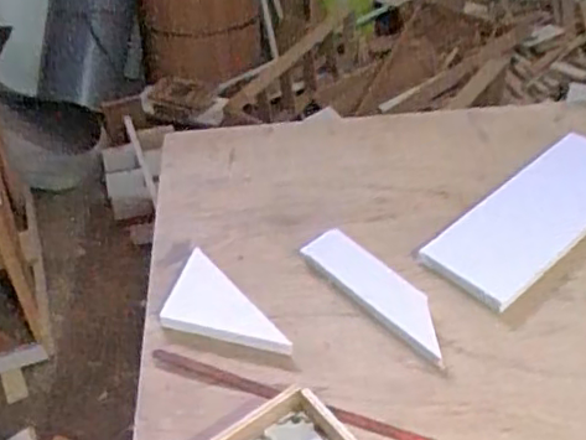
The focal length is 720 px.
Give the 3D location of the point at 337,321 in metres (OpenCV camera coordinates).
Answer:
(0.048, 0.111, 0.797)

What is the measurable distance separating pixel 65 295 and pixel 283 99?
86.7 cm

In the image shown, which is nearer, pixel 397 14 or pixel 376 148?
pixel 376 148

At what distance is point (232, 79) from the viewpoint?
214.7 centimetres

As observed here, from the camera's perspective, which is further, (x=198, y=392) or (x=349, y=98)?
(x=349, y=98)

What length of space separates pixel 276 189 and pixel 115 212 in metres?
1.20

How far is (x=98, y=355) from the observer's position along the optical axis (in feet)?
5.56

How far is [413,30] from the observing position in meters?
2.15

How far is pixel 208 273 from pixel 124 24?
5.001 feet

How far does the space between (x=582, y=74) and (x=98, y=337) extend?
4.778 feet

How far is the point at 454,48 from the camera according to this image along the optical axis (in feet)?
6.97

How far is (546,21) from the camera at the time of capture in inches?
87.77

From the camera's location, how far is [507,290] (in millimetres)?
806

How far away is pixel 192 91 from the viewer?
2178 millimetres

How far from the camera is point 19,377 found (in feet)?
5.44

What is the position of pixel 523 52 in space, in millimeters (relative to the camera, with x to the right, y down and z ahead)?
(704, -512, 2230)

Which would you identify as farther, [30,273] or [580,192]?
[30,273]

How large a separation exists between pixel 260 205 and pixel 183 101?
1.32 metres

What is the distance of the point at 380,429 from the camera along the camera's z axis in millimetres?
704

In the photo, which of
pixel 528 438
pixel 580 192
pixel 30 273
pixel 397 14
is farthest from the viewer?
pixel 397 14

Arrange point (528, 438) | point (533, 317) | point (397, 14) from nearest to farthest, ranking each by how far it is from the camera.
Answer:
point (528, 438) < point (533, 317) < point (397, 14)

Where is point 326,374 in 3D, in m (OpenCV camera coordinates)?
(0.034, 0.160, 0.753)

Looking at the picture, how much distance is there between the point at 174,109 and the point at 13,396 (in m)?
0.97
